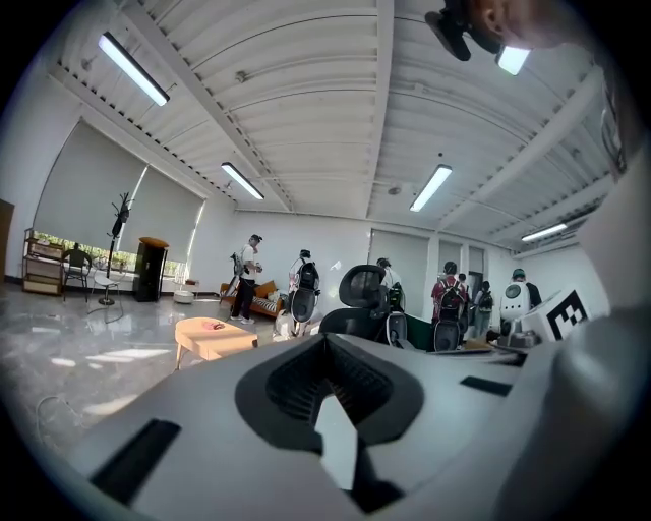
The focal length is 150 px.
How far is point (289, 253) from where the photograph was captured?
388.3 cm

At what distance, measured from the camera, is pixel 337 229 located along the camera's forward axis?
3807mm

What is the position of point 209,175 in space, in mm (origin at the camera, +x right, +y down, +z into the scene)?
(-2692, -1961, 2788)

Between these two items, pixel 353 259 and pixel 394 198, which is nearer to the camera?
pixel 394 198

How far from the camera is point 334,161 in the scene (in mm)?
2152

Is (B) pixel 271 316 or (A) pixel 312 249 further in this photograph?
(A) pixel 312 249

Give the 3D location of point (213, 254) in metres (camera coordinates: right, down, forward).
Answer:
(-3.119, -0.138, 3.718)

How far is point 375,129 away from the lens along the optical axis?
1.287 m

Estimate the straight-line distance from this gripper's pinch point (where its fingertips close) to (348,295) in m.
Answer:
0.485

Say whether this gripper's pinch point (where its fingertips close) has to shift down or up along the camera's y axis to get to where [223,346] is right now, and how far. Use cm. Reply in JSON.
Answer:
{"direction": "down", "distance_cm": 60.8}

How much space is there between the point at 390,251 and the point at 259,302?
3.268m

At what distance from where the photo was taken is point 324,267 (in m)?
3.709

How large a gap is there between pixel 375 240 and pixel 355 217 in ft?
2.542

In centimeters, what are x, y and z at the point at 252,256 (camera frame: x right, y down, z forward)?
(-136.7, -5.5, 273.8)

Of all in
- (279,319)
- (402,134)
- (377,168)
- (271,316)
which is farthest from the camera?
(271,316)

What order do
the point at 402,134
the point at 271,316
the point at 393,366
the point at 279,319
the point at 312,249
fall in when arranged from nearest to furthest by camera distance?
the point at 393,366, the point at 402,134, the point at 279,319, the point at 271,316, the point at 312,249

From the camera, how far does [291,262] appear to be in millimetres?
3846

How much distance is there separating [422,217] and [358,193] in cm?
171.1

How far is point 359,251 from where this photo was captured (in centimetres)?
365.1

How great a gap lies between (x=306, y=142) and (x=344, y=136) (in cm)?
55.0

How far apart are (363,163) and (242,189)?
2.981 meters

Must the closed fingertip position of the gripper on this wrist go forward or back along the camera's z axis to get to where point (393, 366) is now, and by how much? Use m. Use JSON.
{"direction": "back", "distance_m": 0.049}

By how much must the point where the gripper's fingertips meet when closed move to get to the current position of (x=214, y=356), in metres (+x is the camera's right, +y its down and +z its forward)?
(-0.801, 0.640, 0.735)

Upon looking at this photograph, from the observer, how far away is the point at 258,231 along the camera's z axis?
4.091 metres

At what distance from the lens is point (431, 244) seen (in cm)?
347.6

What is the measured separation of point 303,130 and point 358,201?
1901 millimetres

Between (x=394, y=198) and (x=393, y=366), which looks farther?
(x=394, y=198)
